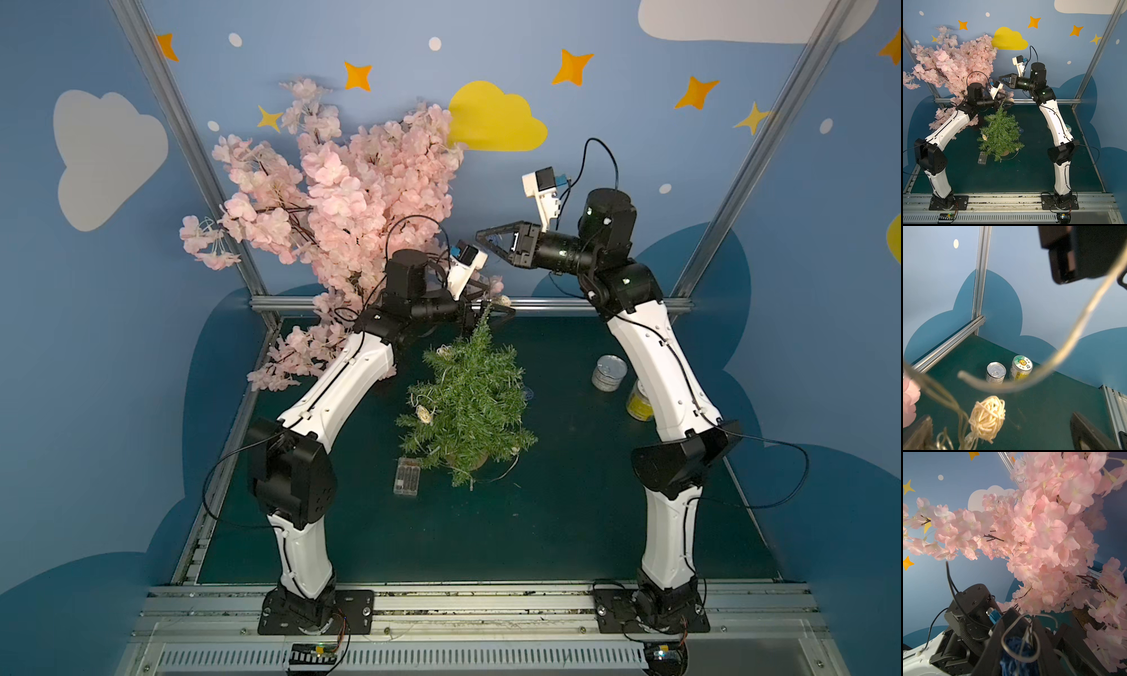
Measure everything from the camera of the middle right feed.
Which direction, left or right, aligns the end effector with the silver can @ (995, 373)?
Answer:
left
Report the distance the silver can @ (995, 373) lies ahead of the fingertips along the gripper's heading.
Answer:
approx. 0.343 m
